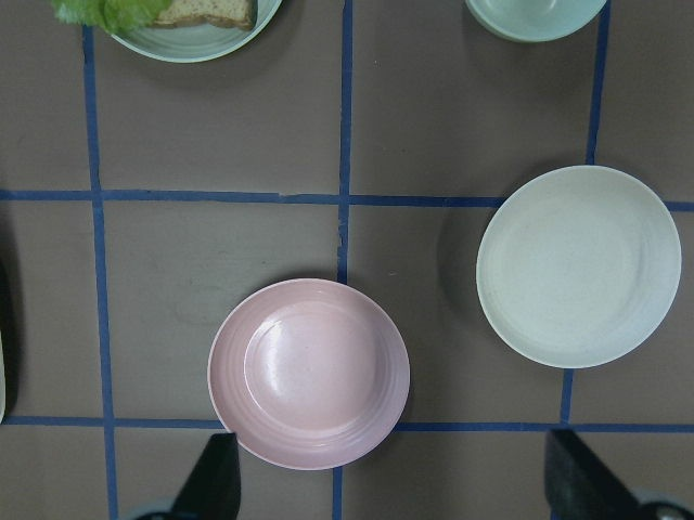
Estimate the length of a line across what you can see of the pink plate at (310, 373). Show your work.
Physical span ≈ 20.2 cm
Edges: (239, 304), (378, 444)
Apparent span = √((378 - 239)² + (444 - 304)²) = 197 px
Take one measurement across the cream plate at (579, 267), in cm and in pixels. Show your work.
Physical span ≈ 20.3 cm
Edges: (579, 166), (579, 368)
Apparent span = 368 - 166 = 202 px
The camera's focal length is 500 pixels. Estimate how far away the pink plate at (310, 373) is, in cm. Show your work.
Distance from the camera = focal length · physical span / apparent span = 500 · 20.2 / 197 = 51.3 cm
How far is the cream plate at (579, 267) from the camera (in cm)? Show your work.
Distance from the camera = focal length · physical span / apparent span = 500 · 20.3 / 202 = 50.2 cm
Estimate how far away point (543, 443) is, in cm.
54.6
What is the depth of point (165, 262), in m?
0.506
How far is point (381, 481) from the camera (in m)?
0.550
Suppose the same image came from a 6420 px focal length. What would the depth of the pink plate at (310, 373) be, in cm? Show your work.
Distance from the camera = focal length · physical span / apparent span = 6420 · 20.2 / 197 = 658.3 cm
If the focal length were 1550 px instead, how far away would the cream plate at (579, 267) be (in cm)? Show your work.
Distance from the camera = focal length · physical span / apparent span = 1550 · 20.3 / 202 = 155.8 cm
